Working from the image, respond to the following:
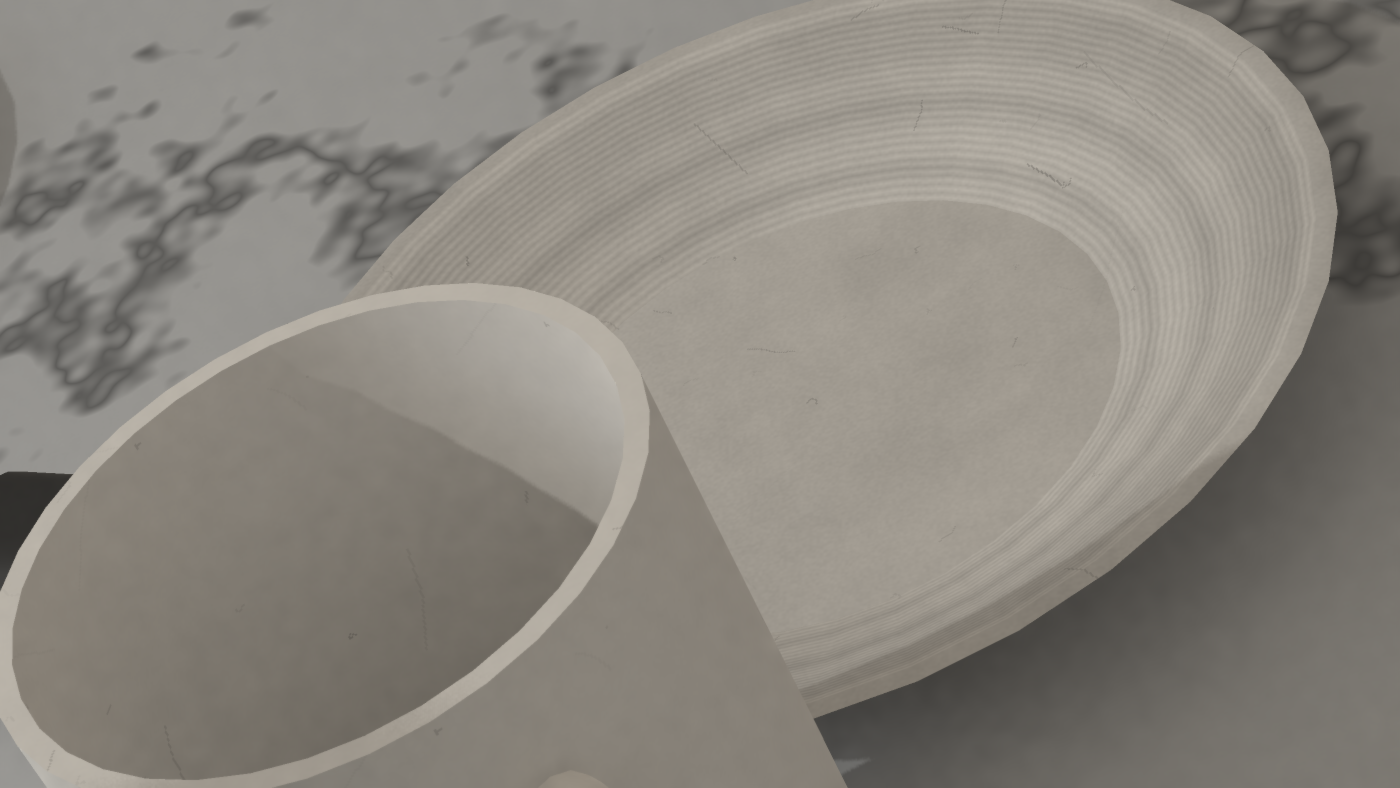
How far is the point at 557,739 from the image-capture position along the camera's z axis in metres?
0.371

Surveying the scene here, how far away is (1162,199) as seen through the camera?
21.44 inches

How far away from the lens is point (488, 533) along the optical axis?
1.459ft

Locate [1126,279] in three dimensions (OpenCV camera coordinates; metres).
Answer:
(0.066, -0.018, 0.541)

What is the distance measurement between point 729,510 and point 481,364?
0.119 metres

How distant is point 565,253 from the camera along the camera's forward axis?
591mm

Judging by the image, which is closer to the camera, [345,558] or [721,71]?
[345,558]

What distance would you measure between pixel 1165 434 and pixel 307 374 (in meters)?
0.135

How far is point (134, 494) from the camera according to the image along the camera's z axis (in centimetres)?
42.3

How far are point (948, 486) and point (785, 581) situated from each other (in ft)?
0.093

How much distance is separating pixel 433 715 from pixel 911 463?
0.586 feet

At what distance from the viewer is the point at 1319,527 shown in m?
0.493

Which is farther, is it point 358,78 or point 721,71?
point 358,78

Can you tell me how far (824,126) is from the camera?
0.591 metres

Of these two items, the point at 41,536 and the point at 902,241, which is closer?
the point at 41,536

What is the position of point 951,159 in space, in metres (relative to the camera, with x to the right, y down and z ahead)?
(0.041, -0.039, 0.578)

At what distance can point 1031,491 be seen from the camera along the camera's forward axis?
0.515 metres
